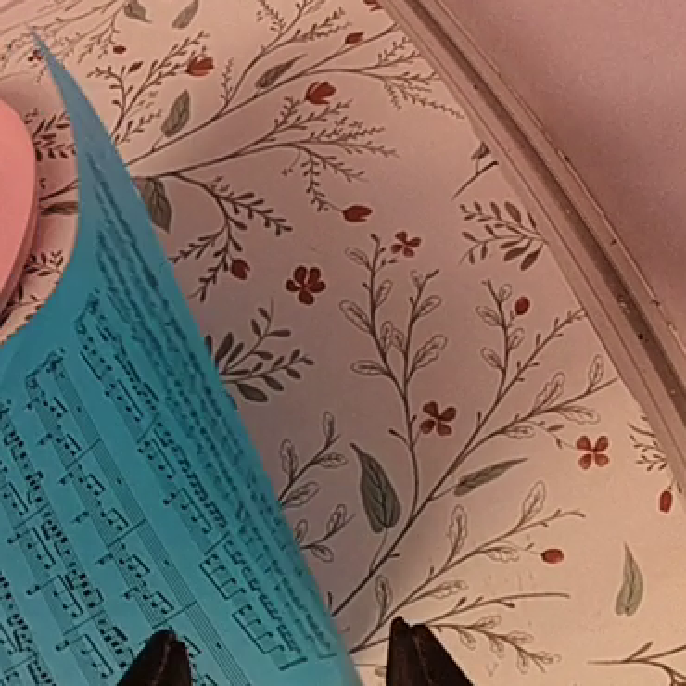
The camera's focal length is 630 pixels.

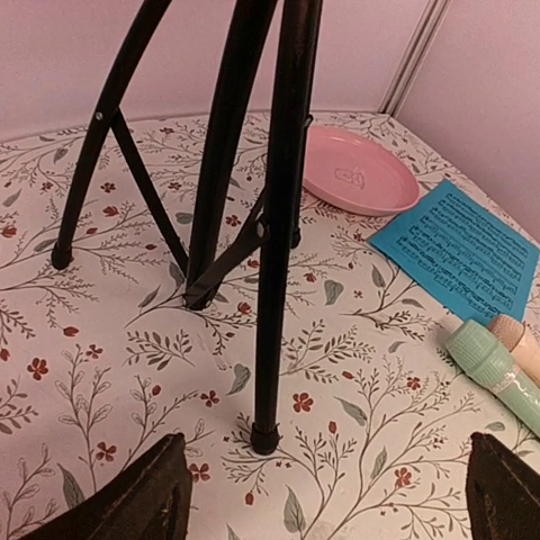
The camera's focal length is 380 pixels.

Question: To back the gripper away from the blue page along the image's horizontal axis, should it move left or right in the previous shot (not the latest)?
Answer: right

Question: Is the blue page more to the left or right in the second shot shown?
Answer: right

